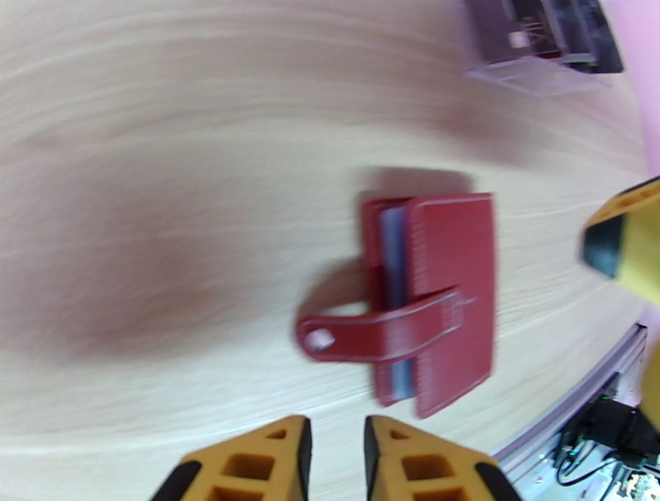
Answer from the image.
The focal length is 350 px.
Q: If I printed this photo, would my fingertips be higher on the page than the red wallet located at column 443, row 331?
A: No
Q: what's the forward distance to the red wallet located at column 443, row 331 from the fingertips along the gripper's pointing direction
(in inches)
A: 2.3 in
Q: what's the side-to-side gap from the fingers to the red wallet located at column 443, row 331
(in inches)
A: Right by 1.9 in
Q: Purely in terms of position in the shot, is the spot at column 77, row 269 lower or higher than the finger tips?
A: Higher
